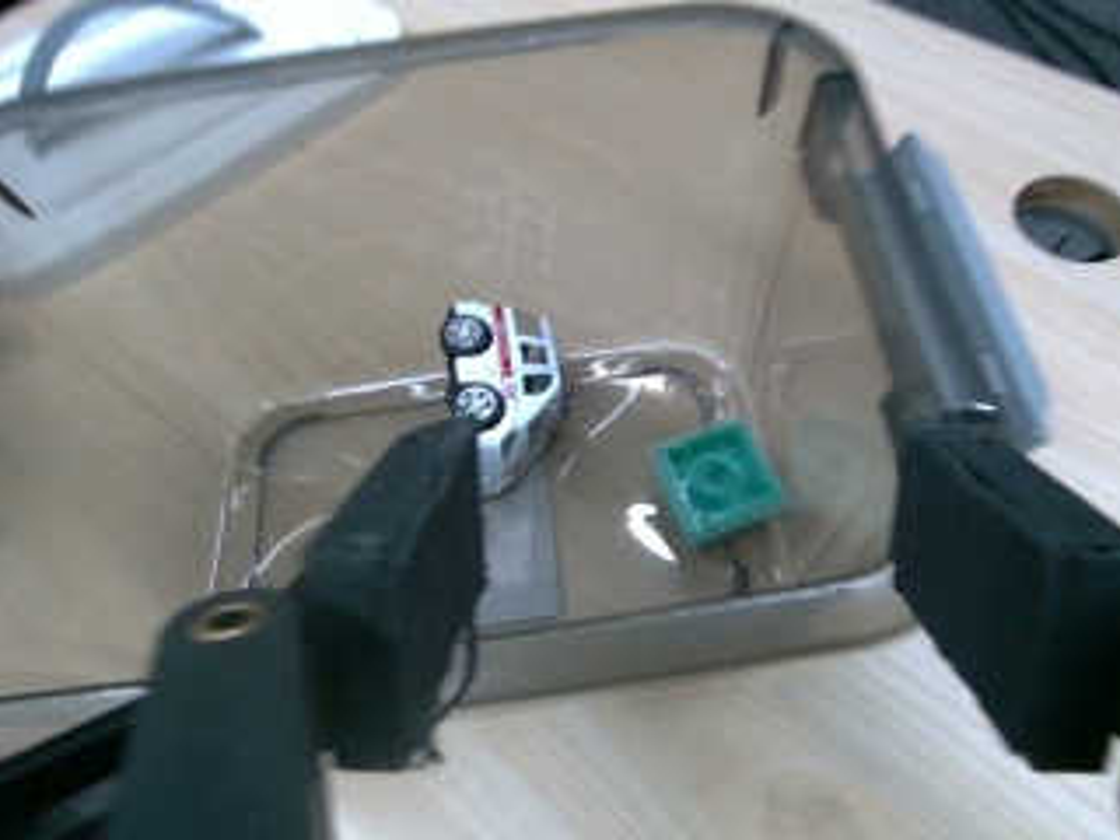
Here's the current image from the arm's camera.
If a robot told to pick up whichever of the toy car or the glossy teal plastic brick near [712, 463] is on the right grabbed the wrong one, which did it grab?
the toy car
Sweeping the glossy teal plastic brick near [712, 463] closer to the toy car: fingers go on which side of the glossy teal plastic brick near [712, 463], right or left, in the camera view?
right
